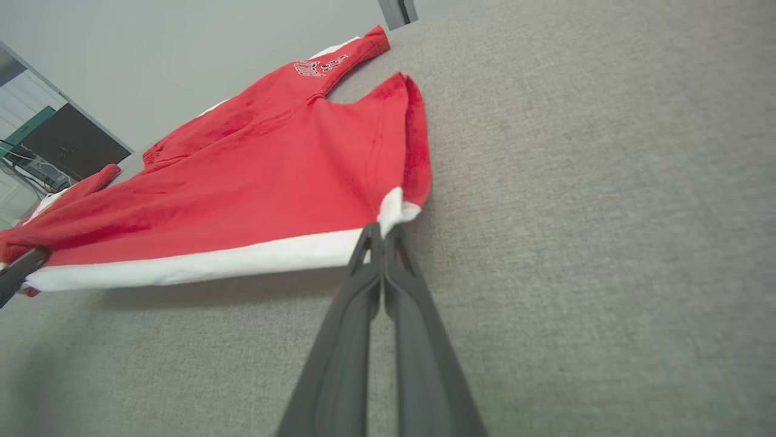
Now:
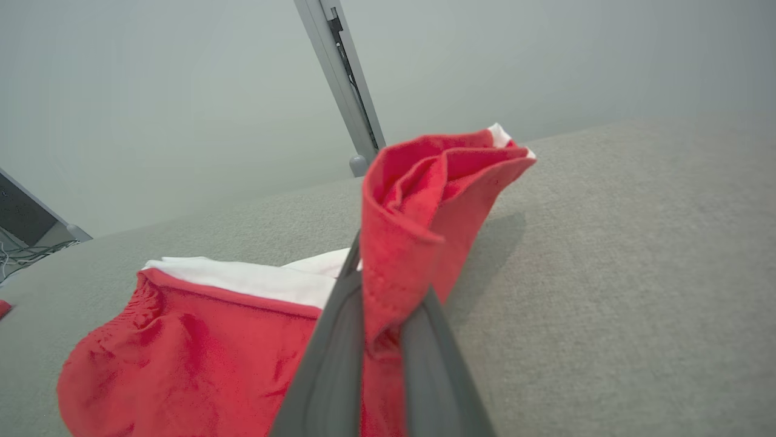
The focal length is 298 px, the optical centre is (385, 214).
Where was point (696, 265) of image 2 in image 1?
out of view
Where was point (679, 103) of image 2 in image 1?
out of view
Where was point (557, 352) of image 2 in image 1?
[589, 32]
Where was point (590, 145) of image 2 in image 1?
out of view
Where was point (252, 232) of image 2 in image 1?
hidden
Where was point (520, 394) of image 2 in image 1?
[560, 55]
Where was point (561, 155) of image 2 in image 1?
out of view
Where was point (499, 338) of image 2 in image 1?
[541, 39]
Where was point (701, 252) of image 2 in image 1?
out of view
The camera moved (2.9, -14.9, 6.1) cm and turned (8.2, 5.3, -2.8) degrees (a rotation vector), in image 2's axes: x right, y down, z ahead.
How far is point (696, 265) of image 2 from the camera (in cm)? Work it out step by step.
Same point in image 1: out of view, so can't triangulate
Depth ≈ 15.5 cm
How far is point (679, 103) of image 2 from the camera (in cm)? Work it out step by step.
Same point in image 1: out of view, so can't triangulate
Depth ≈ 49.4 cm
